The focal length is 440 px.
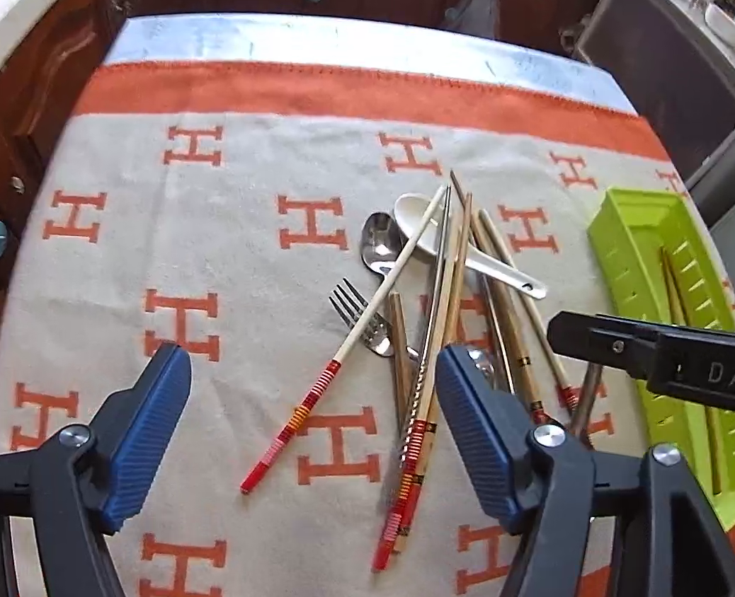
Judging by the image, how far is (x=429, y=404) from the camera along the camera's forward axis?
24.9 cm

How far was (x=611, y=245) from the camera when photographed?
12.62 inches

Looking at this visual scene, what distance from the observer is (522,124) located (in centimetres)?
39.6

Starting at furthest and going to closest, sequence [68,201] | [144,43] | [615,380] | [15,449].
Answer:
[144,43], [615,380], [68,201], [15,449]

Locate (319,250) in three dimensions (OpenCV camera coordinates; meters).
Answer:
(-0.032, -0.032, 0.288)

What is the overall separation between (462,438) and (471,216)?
242 millimetres

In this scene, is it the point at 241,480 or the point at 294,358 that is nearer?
the point at 241,480

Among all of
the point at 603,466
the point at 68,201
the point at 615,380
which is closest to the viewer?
the point at 603,466

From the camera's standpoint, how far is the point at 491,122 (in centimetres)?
38.6

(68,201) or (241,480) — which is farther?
(68,201)

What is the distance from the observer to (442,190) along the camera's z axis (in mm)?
316

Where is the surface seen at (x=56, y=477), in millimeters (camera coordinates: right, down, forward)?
(-56, 37, 62)

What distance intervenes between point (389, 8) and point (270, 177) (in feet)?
2.910

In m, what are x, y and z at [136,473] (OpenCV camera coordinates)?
(-0.047, 0.039, 0.078)

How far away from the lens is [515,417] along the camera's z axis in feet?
0.304

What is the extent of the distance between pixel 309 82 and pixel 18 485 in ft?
1.248

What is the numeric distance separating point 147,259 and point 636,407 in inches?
14.59

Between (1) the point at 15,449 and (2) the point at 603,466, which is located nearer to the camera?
(2) the point at 603,466

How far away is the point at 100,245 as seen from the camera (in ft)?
0.825

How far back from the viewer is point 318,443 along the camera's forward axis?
0.236 m

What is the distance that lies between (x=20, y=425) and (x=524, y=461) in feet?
0.862

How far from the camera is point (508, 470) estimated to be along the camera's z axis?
0.080 meters

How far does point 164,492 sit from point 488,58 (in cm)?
52.9
